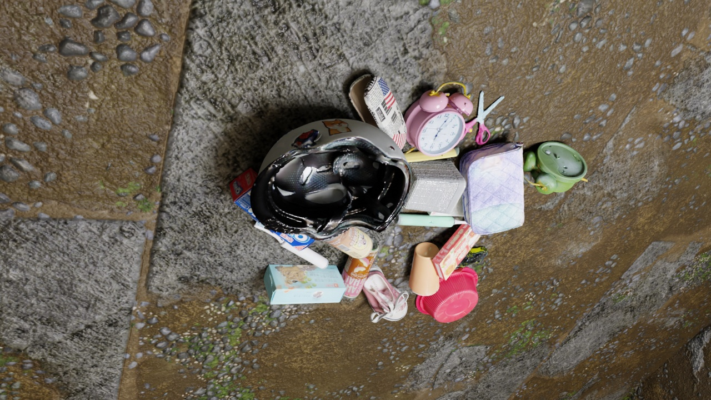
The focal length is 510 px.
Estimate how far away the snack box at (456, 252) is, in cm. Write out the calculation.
Endpoints: (472, 229), (437, 273)
True size ≈ 13.6 cm
Apparent size = √((472 − 437)² + (273 − 229)²) = 56 px
Depth = focal length × true size ÷ apparent size = 510 × 13.6 ÷ 56 = 123.9 cm
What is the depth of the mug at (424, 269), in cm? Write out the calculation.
Endpoints: (424, 242), (424, 296)
True size ≈ 13.4 cm
Apparent size = 296 − 242 = 54 px
Depth = focal length × true size ÷ apparent size = 510 × 13.4 ÷ 54 = 126.6 cm
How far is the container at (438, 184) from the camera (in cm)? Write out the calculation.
Endpoints: (410, 187), (465, 186)
True size ≈ 11.4 cm
Apparent size = √((465 − 410)² + (187 − 186)²) = 55 px
Depth = focal length × true size ÷ apparent size = 510 × 11.4 ÷ 55 = 105.7 cm
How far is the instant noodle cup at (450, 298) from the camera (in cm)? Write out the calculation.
Endpoints: (420, 312), (477, 274)
True size ≈ 18.8 cm
Apparent size = √((477 − 420)² + (312 − 274)²) = 69 px
Depth = focal length × true size ÷ apparent size = 510 × 18.8 ÷ 69 = 139.0 cm
